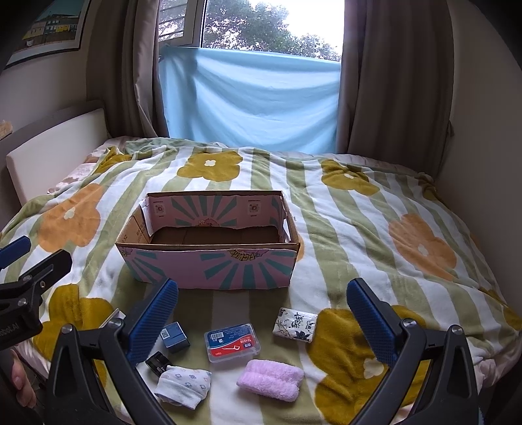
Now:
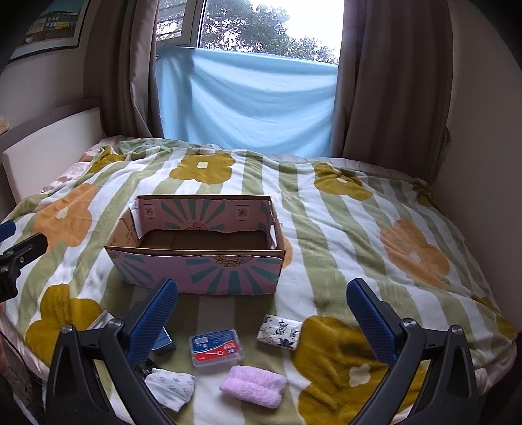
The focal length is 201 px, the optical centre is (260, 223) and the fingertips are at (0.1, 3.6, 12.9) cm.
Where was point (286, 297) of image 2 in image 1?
[300, 290]
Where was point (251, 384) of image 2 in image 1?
[269, 378]
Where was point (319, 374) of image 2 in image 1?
[335, 366]
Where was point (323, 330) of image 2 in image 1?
[337, 322]
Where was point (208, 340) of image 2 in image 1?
[224, 335]
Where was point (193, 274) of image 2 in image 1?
[207, 269]
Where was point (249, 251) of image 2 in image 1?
[264, 245]
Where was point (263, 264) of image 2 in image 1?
[278, 257]
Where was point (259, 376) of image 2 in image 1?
[277, 370]
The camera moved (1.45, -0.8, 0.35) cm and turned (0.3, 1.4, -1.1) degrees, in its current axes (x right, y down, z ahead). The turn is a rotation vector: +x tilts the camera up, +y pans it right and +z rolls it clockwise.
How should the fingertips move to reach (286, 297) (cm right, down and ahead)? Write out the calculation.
Same point in image 1: (300, 290)
Lens distortion: small
Corrected for the turn = (300, 290) rotated by (-0.3, -1.4, 1.1) degrees = (294, 292)
Shift in x = 294 - 286 = 8 px, too small to triangulate
Estimated depth ≈ 34.2 cm
Right of the camera ≈ 4.6 cm
Down from the camera ≈ 13.3 cm
From the fingertips = (right, down, depth) - fingertips = (4.6, 13.3, 34.2) - (0.1, 3.6, 12.9) = (4.5, 9.7, 21.3) cm
Between the fingers? no
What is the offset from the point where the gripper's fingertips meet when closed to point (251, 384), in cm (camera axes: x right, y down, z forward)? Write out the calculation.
Same point in image 1: (269, 378)
Lens distortion: too large to triangulate
Estimated depth ≈ 19.7 cm
Right of the camera ≈ -1.2 cm
Down from the camera ≈ 20.8 cm
From the fingertips = (right, down, depth) - fingertips = (-1.2, 20.8, 19.7) - (0.1, 3.6, 12.9) = (-1.3, 17.2, 6.8) cm
Between the fingers? no
